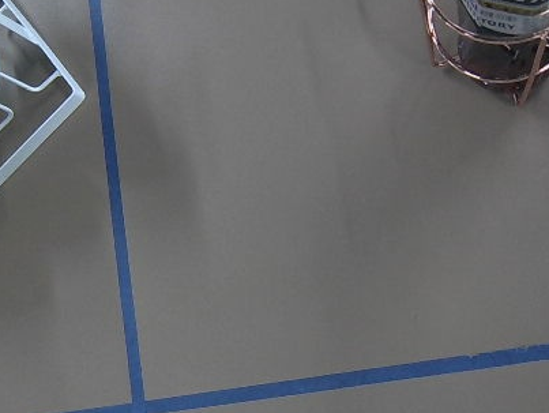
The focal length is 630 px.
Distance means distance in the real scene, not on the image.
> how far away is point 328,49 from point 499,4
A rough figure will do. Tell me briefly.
It comes to 18 centimetres.
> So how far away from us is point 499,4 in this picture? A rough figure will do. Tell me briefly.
I'd estimate 28 centimetres.
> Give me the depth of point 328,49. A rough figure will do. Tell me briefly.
Estimated at 45 centimetres.
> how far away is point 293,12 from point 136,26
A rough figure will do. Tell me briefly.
~13 centimetres
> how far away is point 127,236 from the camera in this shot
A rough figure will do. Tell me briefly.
The camera is 48 centimetres from point 127,236.
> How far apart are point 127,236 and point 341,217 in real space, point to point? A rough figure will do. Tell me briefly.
Best guess: 16 centimetres.
